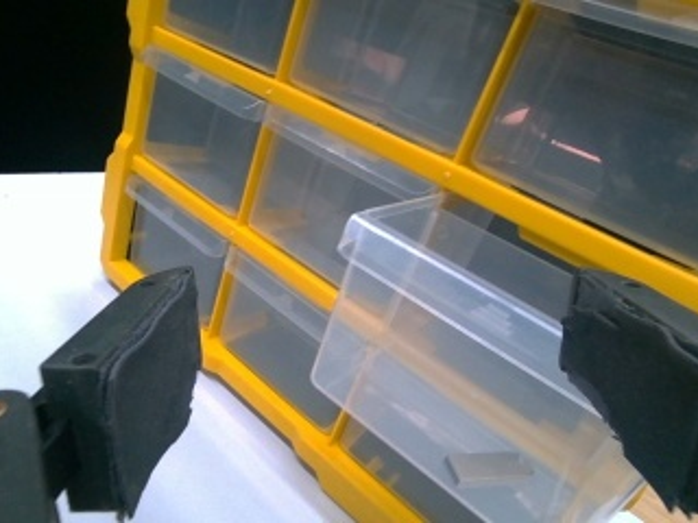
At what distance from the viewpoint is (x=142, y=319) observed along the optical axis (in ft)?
0.24

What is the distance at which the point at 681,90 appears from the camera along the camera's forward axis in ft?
0.57

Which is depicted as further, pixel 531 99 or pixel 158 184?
pixel 158 184

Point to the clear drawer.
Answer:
(446, 327)

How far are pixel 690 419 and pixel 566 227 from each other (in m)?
0.14

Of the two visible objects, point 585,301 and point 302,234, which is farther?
point 302,234

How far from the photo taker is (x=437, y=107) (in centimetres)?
22.8

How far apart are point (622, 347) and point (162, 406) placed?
79 millimetres

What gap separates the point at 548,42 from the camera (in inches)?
7.72

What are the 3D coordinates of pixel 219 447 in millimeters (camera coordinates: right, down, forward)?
(-83, 119, 300)

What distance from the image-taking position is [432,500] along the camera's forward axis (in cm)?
26.6

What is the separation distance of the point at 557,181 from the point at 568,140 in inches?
0.69

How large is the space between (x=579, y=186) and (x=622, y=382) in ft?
0.45

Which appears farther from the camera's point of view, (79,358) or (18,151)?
(18,151)

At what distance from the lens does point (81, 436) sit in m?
0.06

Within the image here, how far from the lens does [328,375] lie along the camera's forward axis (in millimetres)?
199

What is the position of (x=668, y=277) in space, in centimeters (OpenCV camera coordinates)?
(12.2, 0.6, 18.2)

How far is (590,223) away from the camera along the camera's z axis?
201 mm
